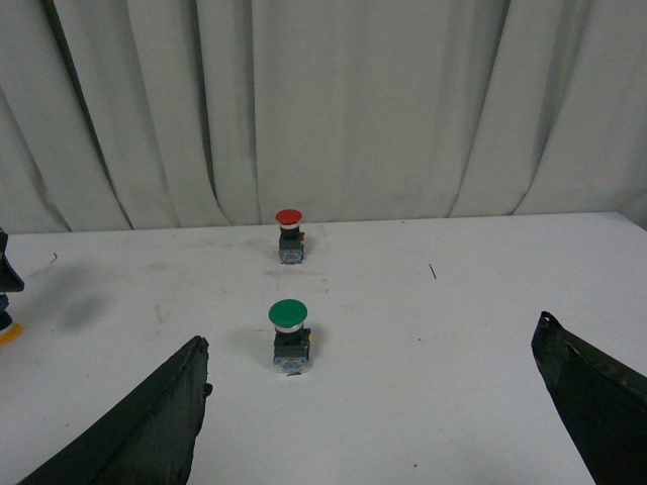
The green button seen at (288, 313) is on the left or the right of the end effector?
Looks like left.
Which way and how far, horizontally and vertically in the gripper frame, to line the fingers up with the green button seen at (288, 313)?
Move 4.3 cm to the left and 18.3 cm down.
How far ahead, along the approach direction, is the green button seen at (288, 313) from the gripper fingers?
23.1 cm in the pointing direction.
